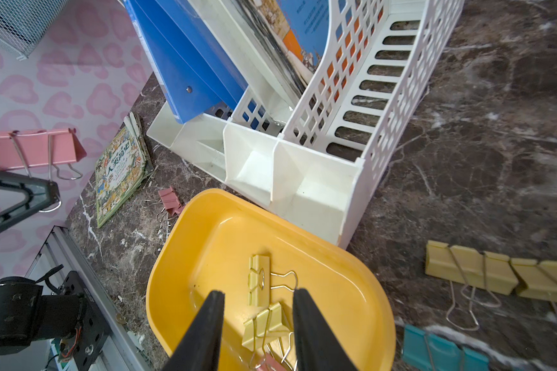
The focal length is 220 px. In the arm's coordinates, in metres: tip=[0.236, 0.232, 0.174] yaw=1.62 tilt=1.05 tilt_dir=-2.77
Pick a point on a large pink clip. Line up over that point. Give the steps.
Large pink clip: pixel (36, 150)
Going straight down, the gripper lands at: (331, 305)
Gap right in the picture ≈ -0.146 m
Gap up in the picture ≈ 0.087 m
Picture right, in the arm's axes = (cos(yaw), sin(yaw)) = (cos(1.62), sin(1.62)) = (-0.049, 0.999)
Picture up, in the arm's axes = (-sin(yaw), cos(yaw)) = (-0.999, -0.049)
Move = gap right * picture right + gap up * picture up = -0.146 * (-0.049, 0.999) + 0.087 * (-0.999, -0.049) = (-0.080, -0.150) m
Target = tip + move = (0.236, 0.232) + (-0.080, -0.150) = (0.156, 0.082) m
Length of the move = sqrt((-0.080)^2 + (-0.150)^2) = 0.170 m
Lined up to begin with (within 0.02 m)? 0.170 >= 0.02, so no
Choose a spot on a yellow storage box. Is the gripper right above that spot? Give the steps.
Yellow storage box: pixel (216, 236)
Going straight down, the gripper lands at: (331, 305)
Gap right in the picture ≈ -0.149 m
Gap up in the picture ≈ 0.081 m
Picture right, in the arm's axes = (cos(yaw), sin(yaw)) = (cos(1.62), sin(1.62)) = (-0.049, 0.999)
Picture up, in the arm's axes = (-sin(yaw), cos(yaw)) = (-0.999, -0.049)
Move = gap right * picture right + gap up * picture up = -0.149 * (-0.049, 0.999) + 0.081 * (-0.999, -0.049) = (-0.074, -0.153) m
Target = tip + move = (0.236, 0.232) + (-0.074, -0.153) = (0.162, 0.079) m
Length of the move = sqrt((-0.074)^2 + (-0.153)^2) = 0.170 m
Lined up (within 0.02 m)? 0.170 >= 0.02, so no
